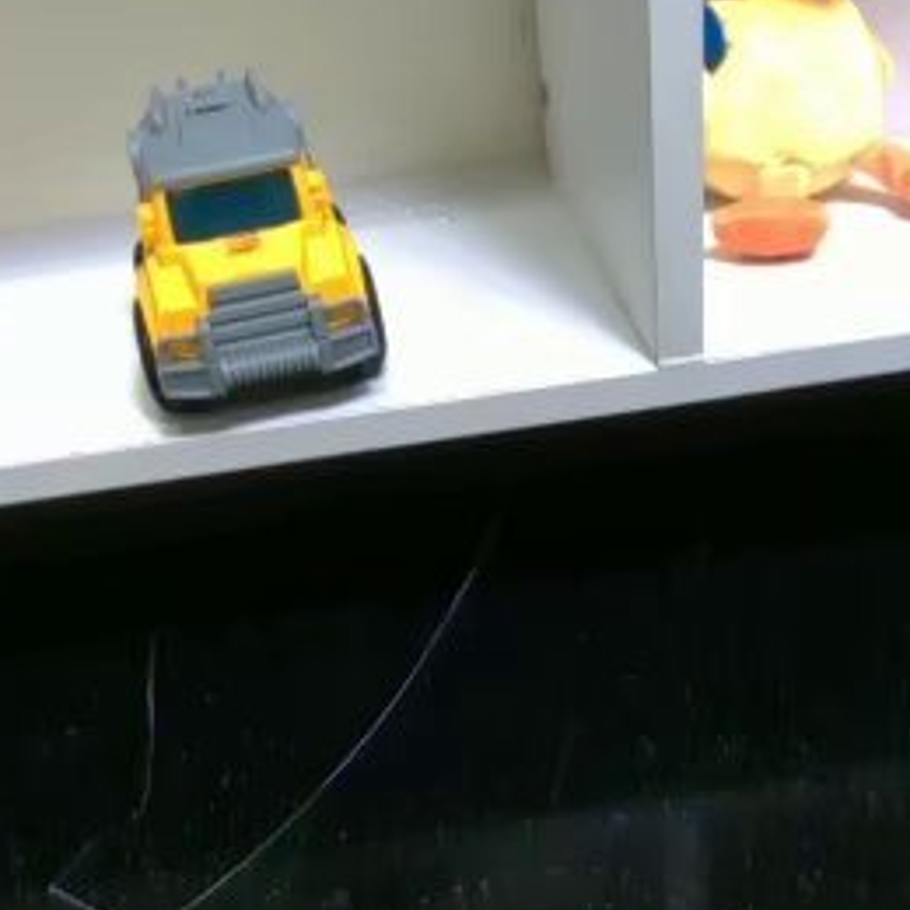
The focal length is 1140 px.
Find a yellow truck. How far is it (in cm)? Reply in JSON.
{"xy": [257, 285], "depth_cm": 28.4}
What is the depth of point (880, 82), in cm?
35.5
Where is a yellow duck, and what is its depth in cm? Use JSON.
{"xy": [799, 68], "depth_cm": 33.9}
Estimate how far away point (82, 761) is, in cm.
34.5
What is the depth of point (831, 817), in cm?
29.6
